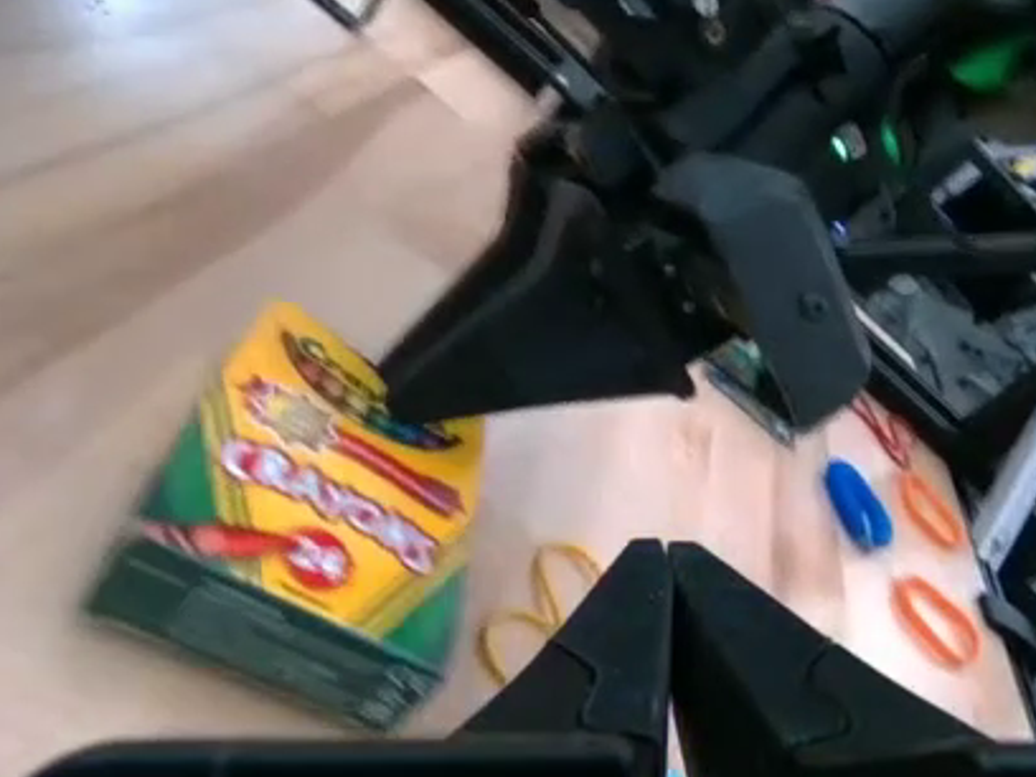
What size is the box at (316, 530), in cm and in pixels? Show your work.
Actual size ≈ 7.4 cm
Edge pixels: (172, 448), (459, 611)
Size in pixels = sqrt((459 - 172)^2 + (611 - 448)^2) = 330 px
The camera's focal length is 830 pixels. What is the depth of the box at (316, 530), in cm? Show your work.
Depth = focal length * actual size / size in pixels = 830 * 7.4 / 330 = 18.6 cm
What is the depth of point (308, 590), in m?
0.175
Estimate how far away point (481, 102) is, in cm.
48.9
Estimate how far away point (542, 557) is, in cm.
27.2
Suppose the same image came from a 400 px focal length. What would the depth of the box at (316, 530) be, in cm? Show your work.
Depth = focal length * actual size / size in pixels = 400 * 7.4 / 330 = 9.0 cm
